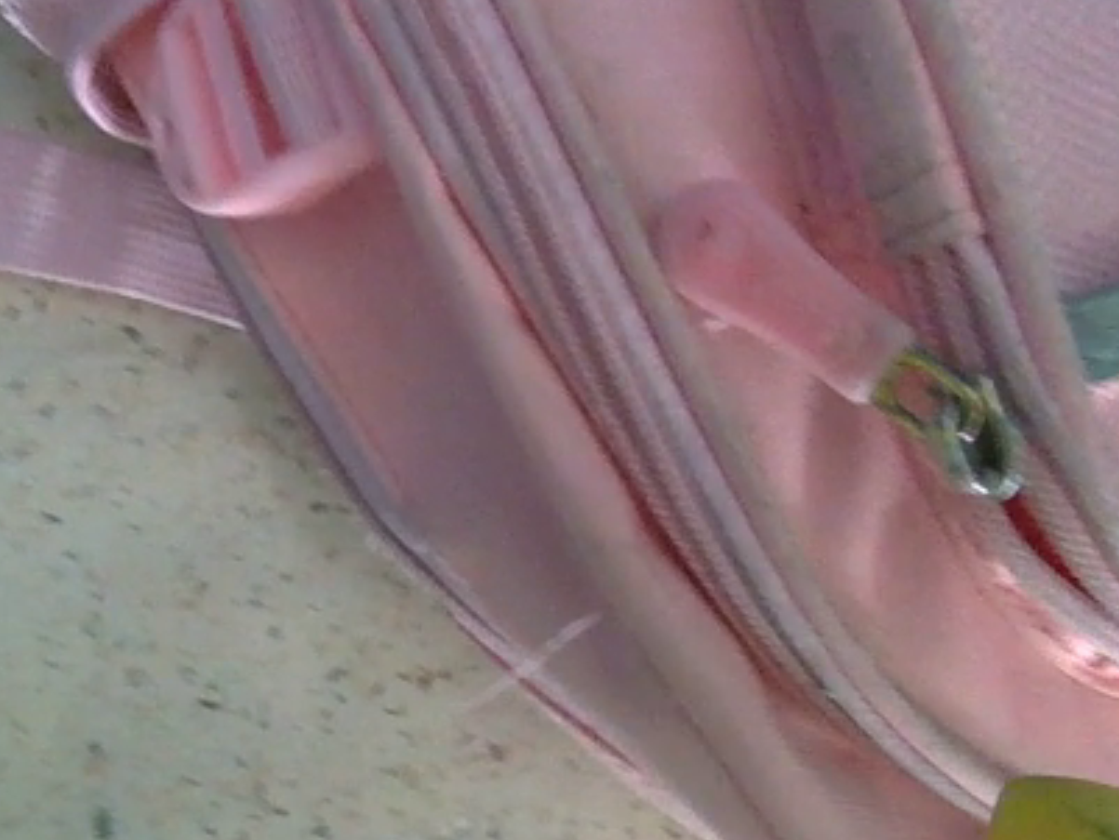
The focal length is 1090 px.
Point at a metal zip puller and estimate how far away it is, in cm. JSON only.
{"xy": [738, 258], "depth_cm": 12.1}
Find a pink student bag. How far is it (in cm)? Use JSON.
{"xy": [749, 188], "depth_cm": 12.4}
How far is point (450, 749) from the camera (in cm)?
20.2
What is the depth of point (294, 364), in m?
0.170
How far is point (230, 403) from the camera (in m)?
0.202
